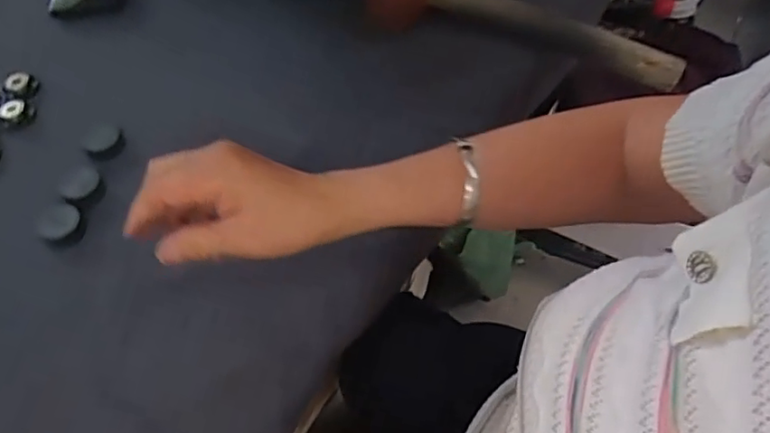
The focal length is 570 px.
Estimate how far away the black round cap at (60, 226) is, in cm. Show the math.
Edge pixels: (36, 224), (84, 224)
Physical size ≈ 3.7 cm
Size in the image = 84 - 36 = 48 px
Depth = focal length · physical size / size in the image = 570 · 3.7 / 48 = 43.9 cm
